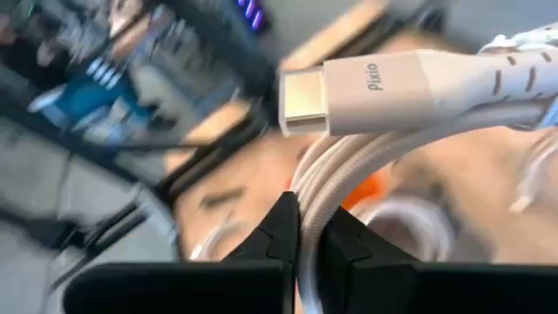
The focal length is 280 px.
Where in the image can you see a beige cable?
(410, 83)

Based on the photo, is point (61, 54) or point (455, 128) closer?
point (455, 128)

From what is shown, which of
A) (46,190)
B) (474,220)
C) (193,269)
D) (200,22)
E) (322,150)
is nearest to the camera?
(193,269)

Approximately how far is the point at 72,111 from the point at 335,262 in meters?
2.534

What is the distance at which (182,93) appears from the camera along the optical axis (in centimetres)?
197.5

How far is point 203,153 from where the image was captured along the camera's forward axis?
0.742 meters

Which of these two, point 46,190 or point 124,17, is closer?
point 124,17

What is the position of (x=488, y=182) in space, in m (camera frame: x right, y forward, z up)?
(0.324, 0.432, -0.042)

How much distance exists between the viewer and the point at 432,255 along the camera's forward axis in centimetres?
37.3

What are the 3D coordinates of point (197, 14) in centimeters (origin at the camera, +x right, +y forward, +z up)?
(-14.8, 52.1, 26.0)

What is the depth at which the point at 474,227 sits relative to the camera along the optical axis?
41.1 centimetres

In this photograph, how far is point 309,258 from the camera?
3.31 inches

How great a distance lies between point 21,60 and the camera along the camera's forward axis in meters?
1.773

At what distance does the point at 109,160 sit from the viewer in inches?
23.18

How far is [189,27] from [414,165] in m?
0.482

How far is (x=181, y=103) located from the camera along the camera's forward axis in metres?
2.497

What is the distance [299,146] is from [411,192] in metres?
0.250
